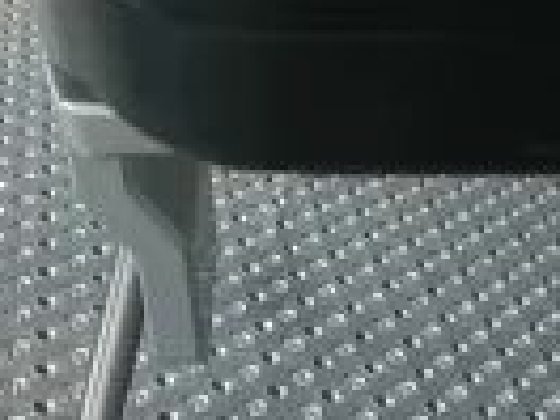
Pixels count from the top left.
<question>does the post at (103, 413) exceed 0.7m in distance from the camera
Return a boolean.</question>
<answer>False</answer>
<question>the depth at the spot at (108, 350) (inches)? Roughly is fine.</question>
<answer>Somewhere near 13in.</answer>
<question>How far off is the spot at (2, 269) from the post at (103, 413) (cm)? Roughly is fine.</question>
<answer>Around 14cm, point to point.</answer>
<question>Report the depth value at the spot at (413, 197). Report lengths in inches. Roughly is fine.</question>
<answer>I'd say 24in.</answer>
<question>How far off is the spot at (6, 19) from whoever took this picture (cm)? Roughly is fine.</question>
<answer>Roughly 68cm.</answer>
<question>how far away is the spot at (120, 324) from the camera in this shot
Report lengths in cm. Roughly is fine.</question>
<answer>33cm.</answer>
